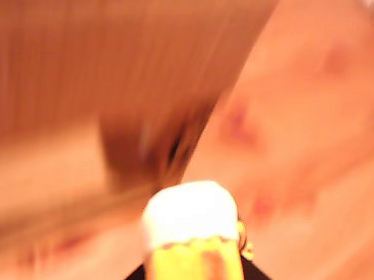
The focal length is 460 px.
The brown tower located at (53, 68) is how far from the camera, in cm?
16.7 cm
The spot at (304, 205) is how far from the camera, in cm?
36.8 cm
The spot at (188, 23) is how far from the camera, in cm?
19.0 cm
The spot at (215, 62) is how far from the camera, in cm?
22.2 cm
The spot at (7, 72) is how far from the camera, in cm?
15.8 cm
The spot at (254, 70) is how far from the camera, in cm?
46.7 cm
